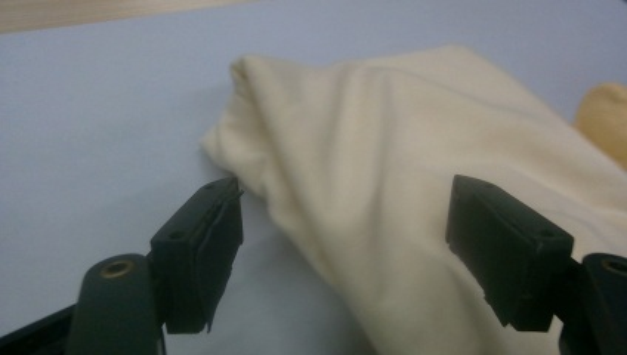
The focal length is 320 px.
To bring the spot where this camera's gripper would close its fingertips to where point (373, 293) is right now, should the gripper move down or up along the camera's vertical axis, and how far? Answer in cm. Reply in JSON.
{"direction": "down", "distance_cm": 2.6}

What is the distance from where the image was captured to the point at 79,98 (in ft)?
0.519

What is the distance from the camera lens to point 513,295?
7.0cm

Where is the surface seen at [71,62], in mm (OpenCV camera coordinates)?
(-128, -61, 169)

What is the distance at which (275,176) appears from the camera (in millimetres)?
113

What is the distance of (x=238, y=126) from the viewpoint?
135 mm

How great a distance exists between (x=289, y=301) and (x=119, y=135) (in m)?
0.110

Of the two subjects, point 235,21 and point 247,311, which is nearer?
point 247,311

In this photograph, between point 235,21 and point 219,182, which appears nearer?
point 219,182

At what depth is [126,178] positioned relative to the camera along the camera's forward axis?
141 mm

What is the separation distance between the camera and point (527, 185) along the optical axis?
0.451ft

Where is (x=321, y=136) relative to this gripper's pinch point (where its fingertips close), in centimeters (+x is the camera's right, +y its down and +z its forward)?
(-0.7, -2.3, 0.8)

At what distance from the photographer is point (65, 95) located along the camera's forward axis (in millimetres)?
157

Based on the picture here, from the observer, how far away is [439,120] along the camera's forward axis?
0.154m

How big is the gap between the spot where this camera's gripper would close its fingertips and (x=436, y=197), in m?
0.035

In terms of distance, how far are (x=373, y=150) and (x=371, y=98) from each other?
3.7cm

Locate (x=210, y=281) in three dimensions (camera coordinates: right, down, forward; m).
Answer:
(-0.024, 0.024, 0.074)

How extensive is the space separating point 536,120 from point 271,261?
0.145 m

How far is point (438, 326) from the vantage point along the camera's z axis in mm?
89

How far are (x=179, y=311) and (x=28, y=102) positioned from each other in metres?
0.151

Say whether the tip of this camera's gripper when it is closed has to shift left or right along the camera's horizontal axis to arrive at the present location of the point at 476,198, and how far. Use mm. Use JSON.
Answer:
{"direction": "right", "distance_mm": 33}

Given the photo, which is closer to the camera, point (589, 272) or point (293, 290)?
point (589, 272)

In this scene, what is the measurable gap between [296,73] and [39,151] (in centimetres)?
11.9

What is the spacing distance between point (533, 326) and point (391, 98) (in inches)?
4.43

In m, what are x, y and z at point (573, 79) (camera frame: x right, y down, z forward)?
(0.205, -0.078, 0.251)

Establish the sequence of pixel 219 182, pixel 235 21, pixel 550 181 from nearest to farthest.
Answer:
pixel 219 182 < pixel 550 181 < pixel 235 21

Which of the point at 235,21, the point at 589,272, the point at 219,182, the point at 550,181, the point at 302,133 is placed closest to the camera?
the point at 589,272
